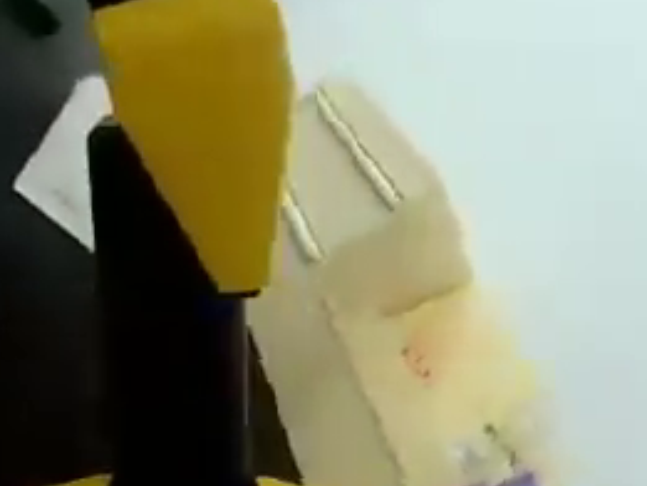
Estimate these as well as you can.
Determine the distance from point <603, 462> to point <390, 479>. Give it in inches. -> 10.2 inches
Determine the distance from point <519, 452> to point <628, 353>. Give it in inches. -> 5.6 inches
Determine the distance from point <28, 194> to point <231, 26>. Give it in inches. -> 5.9 inches
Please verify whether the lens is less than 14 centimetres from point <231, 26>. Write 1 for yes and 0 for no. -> 1
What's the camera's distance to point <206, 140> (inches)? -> 2.6 inches
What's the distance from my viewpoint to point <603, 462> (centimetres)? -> 37.5 centimetres
